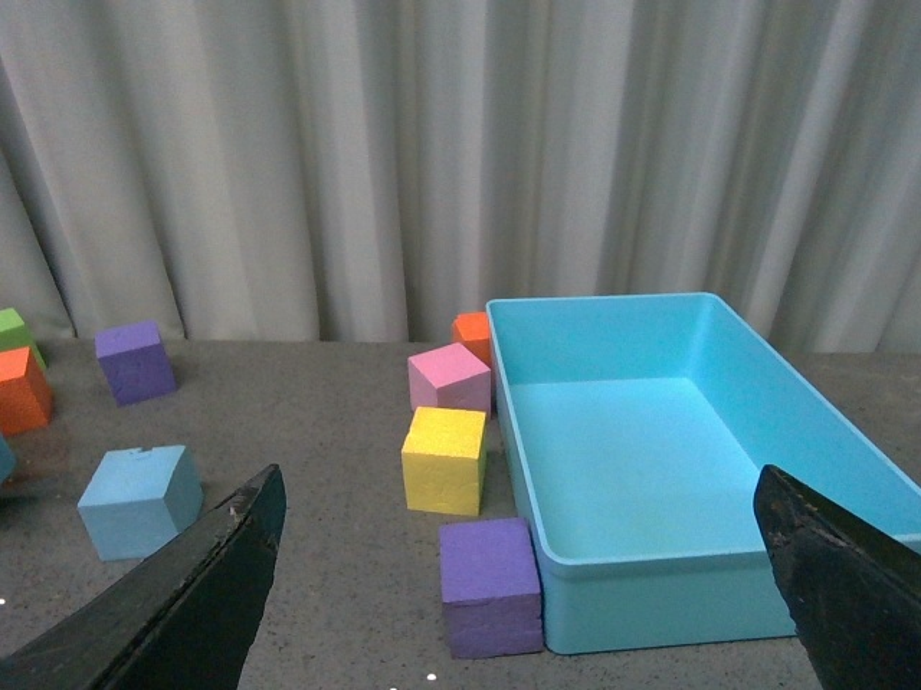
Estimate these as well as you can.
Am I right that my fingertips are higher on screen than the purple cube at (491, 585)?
yes

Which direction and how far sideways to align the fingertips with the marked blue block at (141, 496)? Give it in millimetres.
235 left

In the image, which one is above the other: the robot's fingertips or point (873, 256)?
point (873, 256)

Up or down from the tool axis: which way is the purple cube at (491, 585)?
down

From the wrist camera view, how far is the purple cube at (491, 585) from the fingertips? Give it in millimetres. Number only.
263

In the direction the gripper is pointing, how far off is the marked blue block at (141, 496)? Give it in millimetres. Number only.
220

